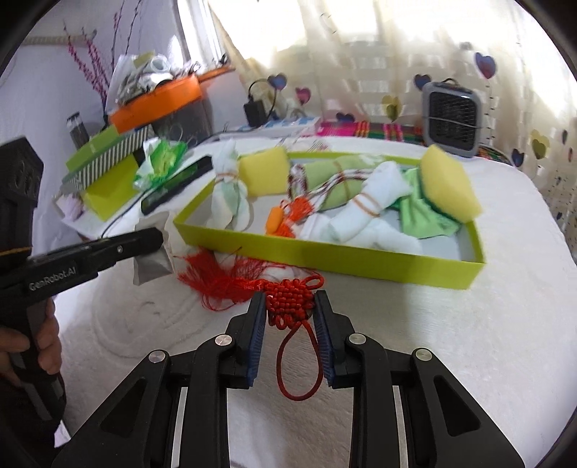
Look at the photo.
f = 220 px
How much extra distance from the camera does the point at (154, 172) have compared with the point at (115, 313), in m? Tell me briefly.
0.216 metres behind.
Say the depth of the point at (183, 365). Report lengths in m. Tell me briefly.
Approximately 0.065 metres.
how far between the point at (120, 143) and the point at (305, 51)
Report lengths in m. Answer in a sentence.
I get 0.466 metres.
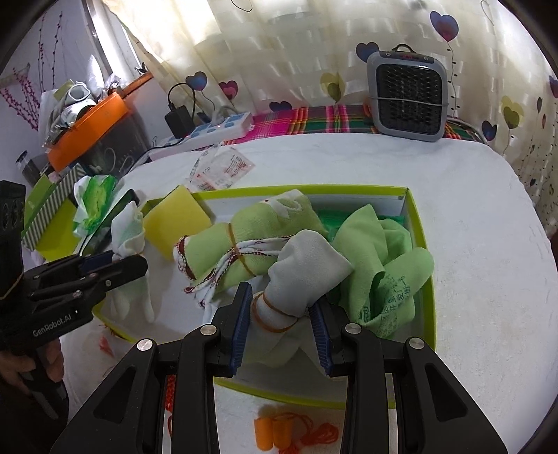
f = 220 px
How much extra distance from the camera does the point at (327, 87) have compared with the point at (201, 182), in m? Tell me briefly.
0.079 metres behind.
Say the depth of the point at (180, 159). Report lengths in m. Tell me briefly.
Approximately 0.351 metres.
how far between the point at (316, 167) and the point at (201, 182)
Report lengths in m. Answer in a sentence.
I get 0.149 metres.
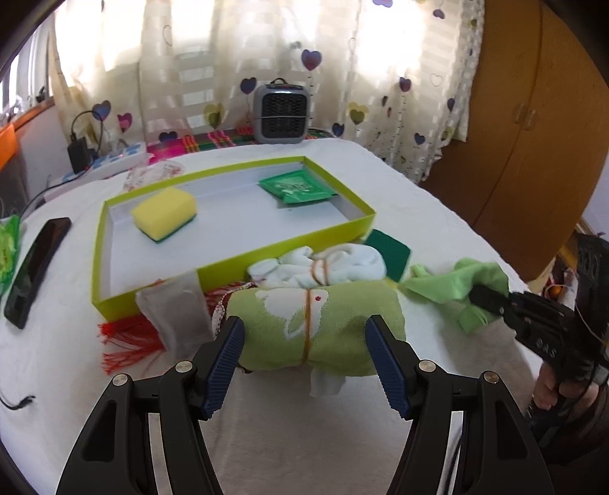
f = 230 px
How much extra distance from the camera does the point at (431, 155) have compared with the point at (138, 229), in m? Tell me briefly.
0.589 metres behind.
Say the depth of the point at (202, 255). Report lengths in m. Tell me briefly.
Approximately 0.204 metres.
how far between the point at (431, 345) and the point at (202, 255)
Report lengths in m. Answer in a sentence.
I get 0.225 metres.
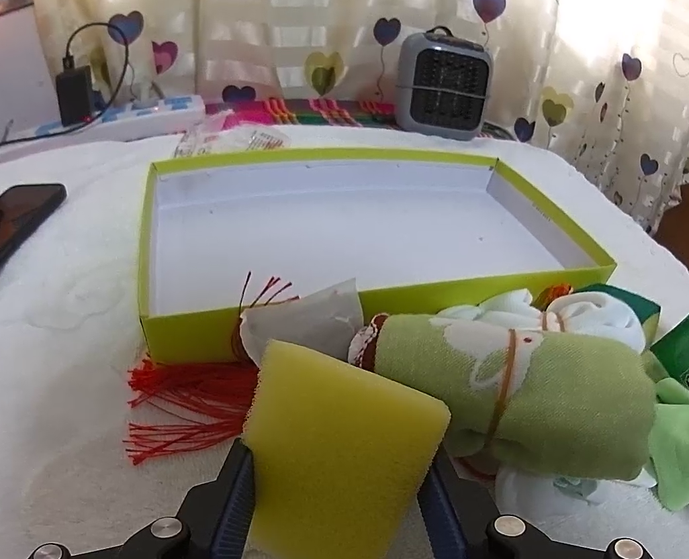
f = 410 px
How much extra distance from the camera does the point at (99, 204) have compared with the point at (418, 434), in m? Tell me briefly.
0.167 metres behind.
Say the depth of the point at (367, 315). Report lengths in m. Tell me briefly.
Approximately 0.175 metres.
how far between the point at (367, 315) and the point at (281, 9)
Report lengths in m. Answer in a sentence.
I get 0.476 metres.
